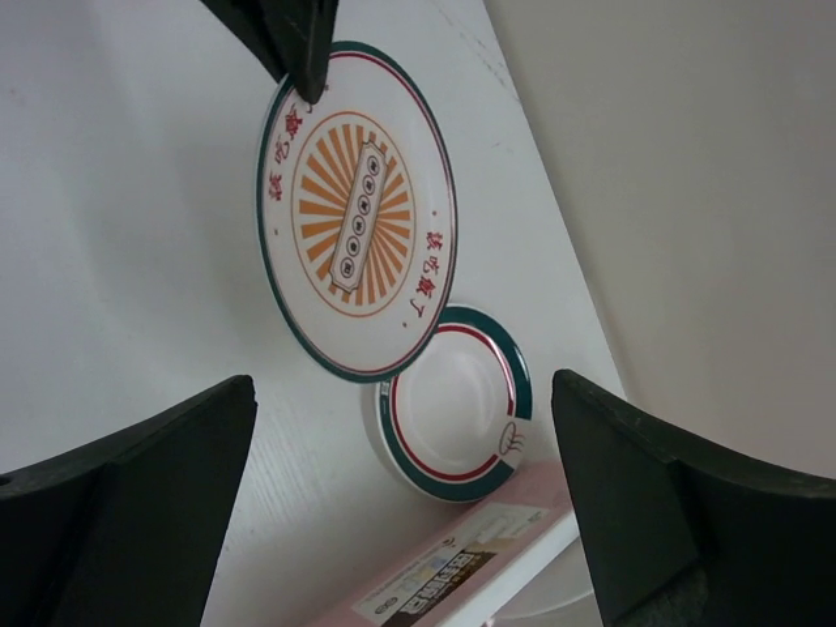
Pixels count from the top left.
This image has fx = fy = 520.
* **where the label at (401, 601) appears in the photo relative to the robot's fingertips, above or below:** below
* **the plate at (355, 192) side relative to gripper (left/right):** left
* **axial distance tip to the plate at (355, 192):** 14.7 centimeters
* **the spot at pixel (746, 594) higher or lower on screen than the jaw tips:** lower
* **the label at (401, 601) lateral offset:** left: 0.8 centimeters
